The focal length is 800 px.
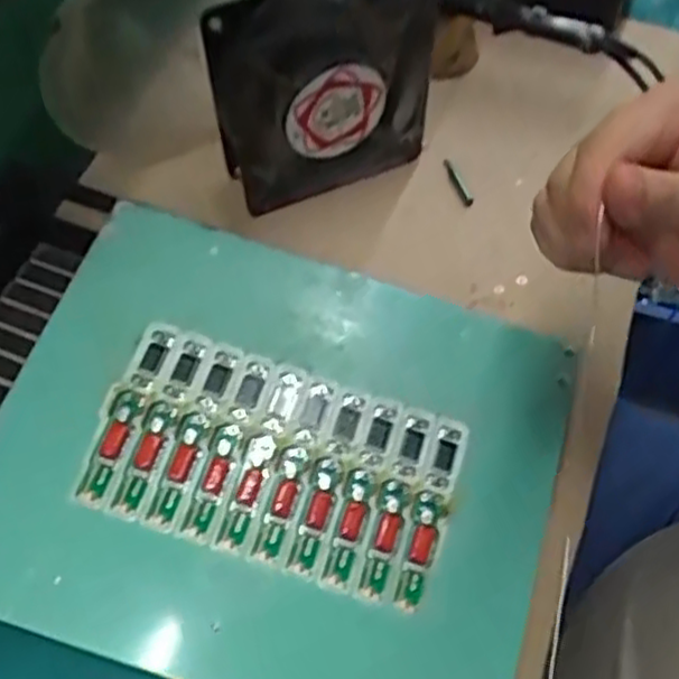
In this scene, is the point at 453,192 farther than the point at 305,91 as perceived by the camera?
Yes

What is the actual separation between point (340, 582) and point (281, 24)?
0.278m

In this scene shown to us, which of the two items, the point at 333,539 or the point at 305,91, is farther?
the point at 305,91

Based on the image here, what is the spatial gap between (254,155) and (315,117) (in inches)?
1.77

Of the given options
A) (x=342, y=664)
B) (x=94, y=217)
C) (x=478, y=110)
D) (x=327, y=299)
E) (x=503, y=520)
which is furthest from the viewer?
(x=478, y=110)

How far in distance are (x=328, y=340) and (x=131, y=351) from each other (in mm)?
97

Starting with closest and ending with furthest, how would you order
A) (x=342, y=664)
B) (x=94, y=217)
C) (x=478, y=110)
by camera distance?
(x=342, y=664)
(x=94, y=217)
(x=478, y=110)

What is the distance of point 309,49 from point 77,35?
0.391ft

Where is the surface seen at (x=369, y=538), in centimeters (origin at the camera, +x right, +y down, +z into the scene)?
(1.4, 9.1, 36.3)

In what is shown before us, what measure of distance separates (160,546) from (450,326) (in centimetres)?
18.0

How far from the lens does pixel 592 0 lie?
0.546 m

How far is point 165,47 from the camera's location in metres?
0.476

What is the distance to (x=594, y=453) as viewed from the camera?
0.417 meters

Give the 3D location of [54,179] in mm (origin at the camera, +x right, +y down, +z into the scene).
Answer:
(-174, -97, 495)

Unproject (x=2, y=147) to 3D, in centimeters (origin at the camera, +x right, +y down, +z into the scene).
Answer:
(-27.6, -15.7, 66.7)

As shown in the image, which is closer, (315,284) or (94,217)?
(315,284)

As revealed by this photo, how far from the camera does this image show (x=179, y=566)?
34.6 cm

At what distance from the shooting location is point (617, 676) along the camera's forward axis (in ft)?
1.242

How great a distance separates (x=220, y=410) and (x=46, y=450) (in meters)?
0.081

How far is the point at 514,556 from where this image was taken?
1.213 feet

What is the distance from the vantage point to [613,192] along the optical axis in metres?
0.314

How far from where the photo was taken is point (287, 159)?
18.61 inches

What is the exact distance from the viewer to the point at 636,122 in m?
0.328
